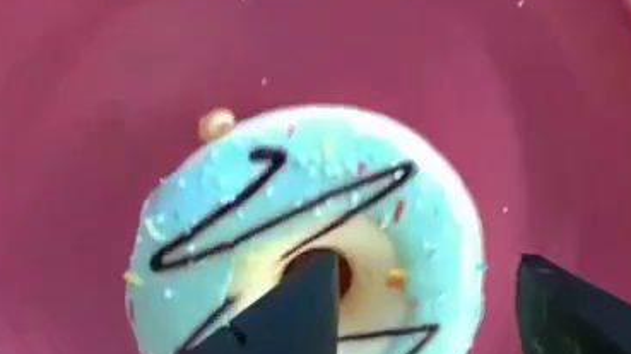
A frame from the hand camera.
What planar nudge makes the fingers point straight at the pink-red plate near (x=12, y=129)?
95mm left, 22mm up

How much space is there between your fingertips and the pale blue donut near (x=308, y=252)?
approx. 24mm

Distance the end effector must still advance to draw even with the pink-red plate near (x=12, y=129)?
approx. 28mm

